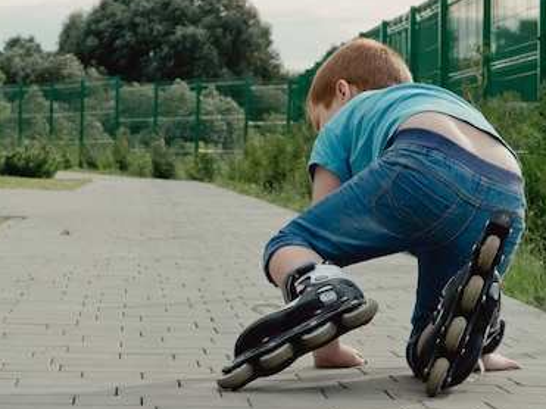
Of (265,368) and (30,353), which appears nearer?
(265,368)

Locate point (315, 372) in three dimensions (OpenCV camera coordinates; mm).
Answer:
(170, 673, 5406)

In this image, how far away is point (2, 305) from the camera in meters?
7.51

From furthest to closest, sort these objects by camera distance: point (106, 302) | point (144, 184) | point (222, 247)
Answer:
1. point (144, 184)
2. point (222, 247)
3. point (106, 302)

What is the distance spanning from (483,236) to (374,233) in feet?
1.53

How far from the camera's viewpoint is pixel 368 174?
4.75 metres

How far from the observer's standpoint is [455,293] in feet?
14.9

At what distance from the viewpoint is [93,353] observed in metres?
5.87

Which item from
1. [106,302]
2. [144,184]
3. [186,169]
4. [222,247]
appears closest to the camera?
[106,302]

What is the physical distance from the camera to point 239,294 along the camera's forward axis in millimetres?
8279

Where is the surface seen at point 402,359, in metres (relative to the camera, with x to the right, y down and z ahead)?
(0.56, 0.67, 5.83)

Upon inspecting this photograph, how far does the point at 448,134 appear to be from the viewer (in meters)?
4.80

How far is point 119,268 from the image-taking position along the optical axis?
9.85 meters

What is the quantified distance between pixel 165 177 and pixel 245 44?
34446 mm

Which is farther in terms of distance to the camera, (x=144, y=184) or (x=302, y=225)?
(x=144, y=184)

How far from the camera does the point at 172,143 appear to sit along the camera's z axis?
124 feet

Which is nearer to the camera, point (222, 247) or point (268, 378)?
point (268, 378)

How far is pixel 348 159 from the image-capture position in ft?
17.0

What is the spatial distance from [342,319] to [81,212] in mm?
12745

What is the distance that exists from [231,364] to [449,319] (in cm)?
82

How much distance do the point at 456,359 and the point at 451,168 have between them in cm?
67

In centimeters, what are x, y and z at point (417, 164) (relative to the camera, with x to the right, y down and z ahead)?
(50, -14, 469)

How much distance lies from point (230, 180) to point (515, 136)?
1830 centimetres
